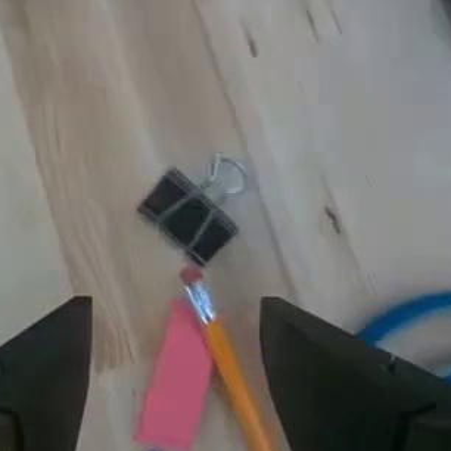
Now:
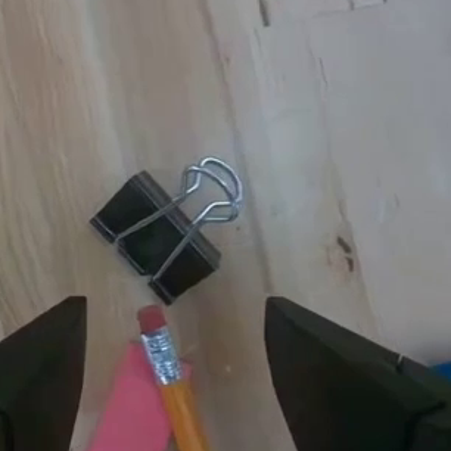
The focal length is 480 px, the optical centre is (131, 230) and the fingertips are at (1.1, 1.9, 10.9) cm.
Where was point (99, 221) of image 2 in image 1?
[145, 208]
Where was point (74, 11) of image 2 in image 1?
[112, 55]
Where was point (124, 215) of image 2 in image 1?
[163, 202]
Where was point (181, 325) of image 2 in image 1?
[214, 282]
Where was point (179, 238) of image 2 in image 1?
[205, 215]
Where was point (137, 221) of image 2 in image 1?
[173, 205]
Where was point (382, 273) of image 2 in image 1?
[363, 232]
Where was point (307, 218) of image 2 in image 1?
[301, 196]
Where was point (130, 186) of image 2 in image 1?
[164, 180]
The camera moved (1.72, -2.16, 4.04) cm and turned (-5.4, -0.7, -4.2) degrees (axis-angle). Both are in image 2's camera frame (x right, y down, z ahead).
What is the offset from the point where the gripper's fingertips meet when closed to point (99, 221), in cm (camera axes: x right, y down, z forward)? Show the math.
Same point in image 1: (145, 208)
Lens distortion: small
Without the rotation = (145, 208) rotated by (5.4, 0.7, 4.2) degrees = (154, 164)
Parallax in y = 164 − 221 = -57 px
Pixels from centre = 164 − 230 = -66 px
Depth = (focal length × move down − pixels from centre × move ahead) ÷ parallax = (480 × (-2.16) − (-66) × 4.04) ÷ (-57) = (-1036.8 − (-266.64)) ÷ (-57) = -770.16 ÷ (-57) = 13.5 cm
Right of the camera = (x − centre x) × depth ÷ focal length = (99 − 131) × 13.5 ÷ 480 = -0.9 cm
Down from the camera = (y − centre y) × depth ÷ focal length = (221 − 230) × 13.5 ÷ 480 = -0.3 cm
Offset = (right, down, depth) − fingertips = (-0.9, -0.3, 13.5) − (1.1, 1.9, 10.9) = (-2.0, -2.2, 2.6) cm
Between the fingers? no
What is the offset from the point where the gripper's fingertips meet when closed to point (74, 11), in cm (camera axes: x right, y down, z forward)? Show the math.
Same point in image 1: (112, 55)
Lens distortion: small
Without the rotation = (112, 55) rotated by (5.4, 0.7, 4.2) degrees = (132, 1)
Parallax in x = 132 − 74 = 58 px
Pixels from centre = 132 − 131 = 1 px
Depth = (focal length × move right − pixels from centre × move ahead) ÷ parallax = (480 × 1.72 − 1 × 4.04) ÷ 58 = (825.6 − 4.04) ÷ 58 = 821.56 ÷ 58 = 14.2 cm
Right of the camera = (x − centre x) × depth ÷ focal length = (74 − 131) × 14.2 ÷ 480 = -1.7 cm
Down from the camera = (y − centre y) × depth ÷ focal length = (11 − 230) × 14.2 ÷ 480 = -6.5 cm
Offset = (right, down, depth) − fingertips = (-1.7, -6.5, 14.2) − (1.1, 1.9, 10.9) = (-2.8, -8.4, 3.3) cm
Between the fingers? no
